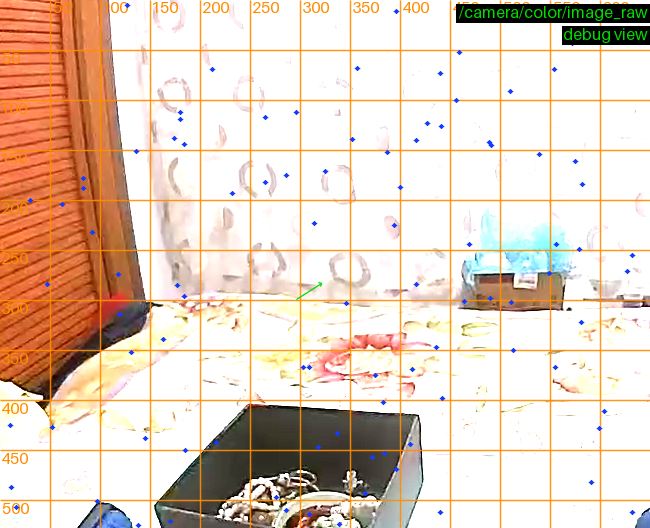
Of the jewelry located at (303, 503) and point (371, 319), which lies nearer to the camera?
jewelry located at (303, 503)
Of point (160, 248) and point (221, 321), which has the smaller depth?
point (221, 321)
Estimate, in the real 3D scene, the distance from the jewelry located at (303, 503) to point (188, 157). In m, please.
2.18
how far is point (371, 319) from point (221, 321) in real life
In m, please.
0.37
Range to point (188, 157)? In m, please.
2.39
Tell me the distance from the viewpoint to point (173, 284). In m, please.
2.56
